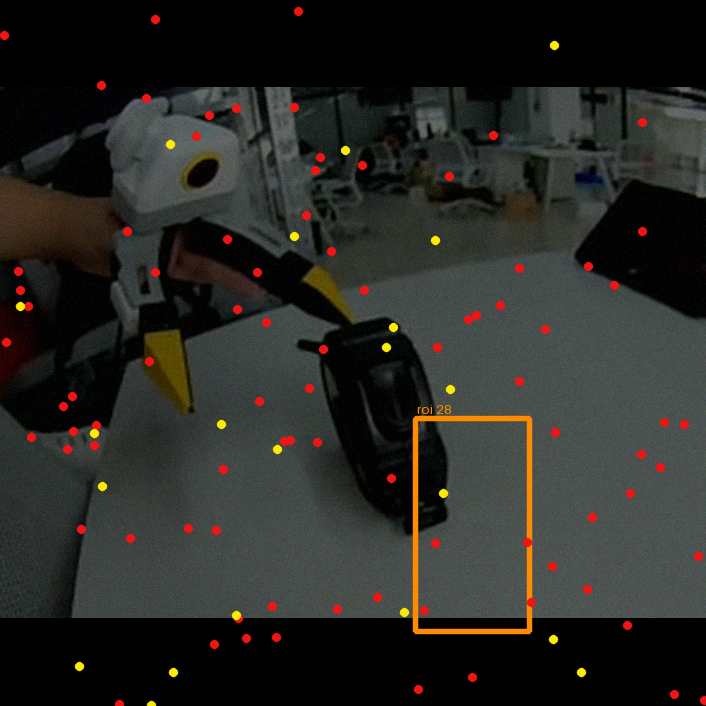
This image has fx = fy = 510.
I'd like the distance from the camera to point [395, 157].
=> 538.5 cm
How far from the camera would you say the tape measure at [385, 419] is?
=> 23.2 cm
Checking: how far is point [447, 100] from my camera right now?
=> 533.9 cm
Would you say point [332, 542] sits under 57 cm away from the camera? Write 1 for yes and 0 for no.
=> 1
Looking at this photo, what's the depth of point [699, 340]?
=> 38.2 cm
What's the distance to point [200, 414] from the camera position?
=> 39.6 cm
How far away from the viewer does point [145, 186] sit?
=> 28.3 cm
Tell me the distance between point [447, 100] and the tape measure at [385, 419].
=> 600.3 cm
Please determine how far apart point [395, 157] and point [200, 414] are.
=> 549.0 cm
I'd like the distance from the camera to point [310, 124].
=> 545.7 cm
